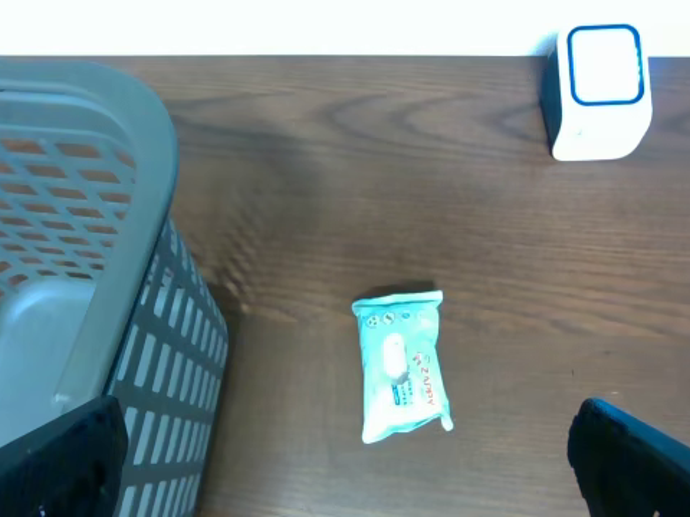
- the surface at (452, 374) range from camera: 43.1 cm
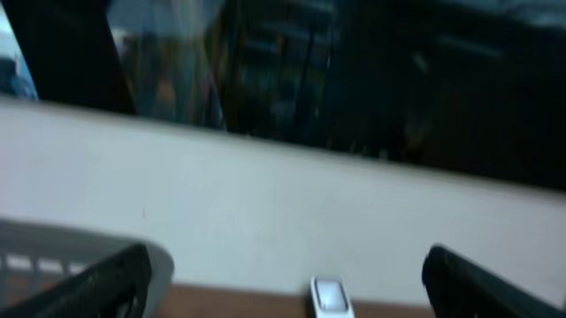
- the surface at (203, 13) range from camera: 63.6 cm
